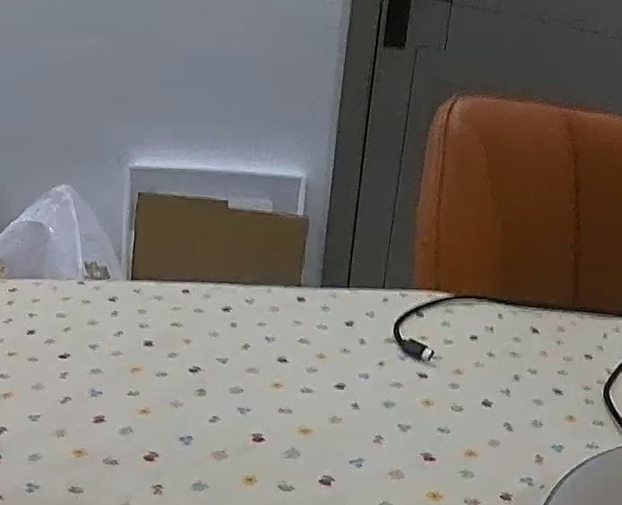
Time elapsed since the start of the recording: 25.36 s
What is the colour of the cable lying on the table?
The cable is black.
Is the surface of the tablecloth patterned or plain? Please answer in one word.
Patterned
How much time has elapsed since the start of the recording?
The elapsed time is 25.36 seconds.
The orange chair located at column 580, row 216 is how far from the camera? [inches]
about 27.1 inches
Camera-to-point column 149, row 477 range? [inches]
about 11.8 inches
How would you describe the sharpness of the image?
Slightly soft and grainy
